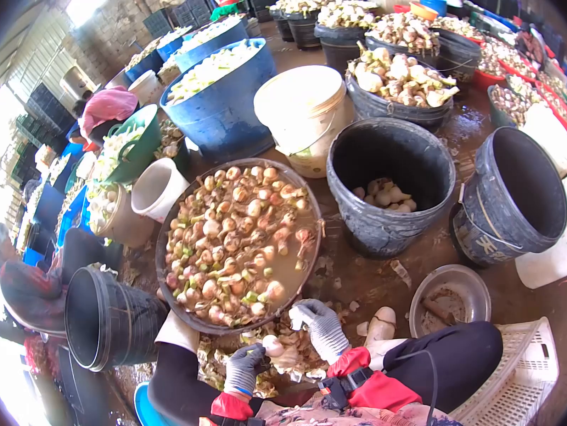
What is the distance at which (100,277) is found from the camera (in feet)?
1.627

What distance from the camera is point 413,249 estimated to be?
682mm

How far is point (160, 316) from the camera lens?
67.9 cm

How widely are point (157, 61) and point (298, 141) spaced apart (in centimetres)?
299.8

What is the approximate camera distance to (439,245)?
2.161 ft

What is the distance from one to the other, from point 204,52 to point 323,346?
1.601 metres

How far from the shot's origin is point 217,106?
2.443 ft

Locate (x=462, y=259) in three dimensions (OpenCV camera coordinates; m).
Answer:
(0.690, 0.173, 0.627)

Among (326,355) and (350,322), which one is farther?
(350,322)

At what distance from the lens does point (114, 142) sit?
3.136 ft

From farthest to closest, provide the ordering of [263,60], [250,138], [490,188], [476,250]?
[250,138]
[263,60]
[476,250]
[490,188]

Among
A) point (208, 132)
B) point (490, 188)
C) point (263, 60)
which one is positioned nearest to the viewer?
point (490, 188)

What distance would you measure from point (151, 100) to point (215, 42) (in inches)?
41.40

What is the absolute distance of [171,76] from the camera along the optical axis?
5.491ft

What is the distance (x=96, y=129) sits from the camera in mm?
1408

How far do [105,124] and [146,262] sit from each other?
1453mm

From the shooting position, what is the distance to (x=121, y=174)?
2.853 ft

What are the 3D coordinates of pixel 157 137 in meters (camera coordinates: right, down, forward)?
(-0.686, -0.412, 1.000)

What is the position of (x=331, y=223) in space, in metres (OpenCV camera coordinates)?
(0.193, 0.041, 0.872)

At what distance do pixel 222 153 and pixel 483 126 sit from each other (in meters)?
1.510

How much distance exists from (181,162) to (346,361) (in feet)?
4.130

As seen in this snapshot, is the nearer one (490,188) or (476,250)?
(490,188)

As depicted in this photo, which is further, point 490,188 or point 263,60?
point 263,60
